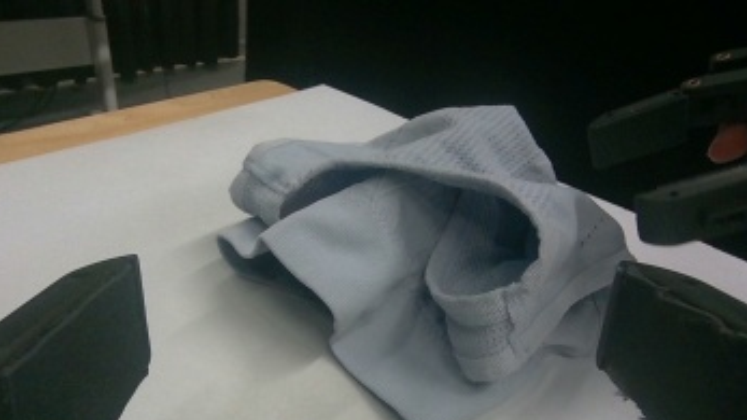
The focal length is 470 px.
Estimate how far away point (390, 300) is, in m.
0.254
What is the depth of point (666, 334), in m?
0.071
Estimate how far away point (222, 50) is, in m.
2.474
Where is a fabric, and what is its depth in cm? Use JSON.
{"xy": [423, 227], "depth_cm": 24.5}
